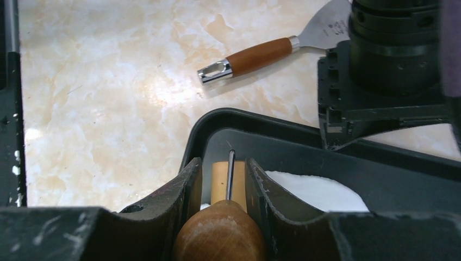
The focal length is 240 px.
Report x, y, z in mm for the brown handle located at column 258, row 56, relative to the camera, with axes x right, y down, z forward.
Answer:
[31, -84, 262]
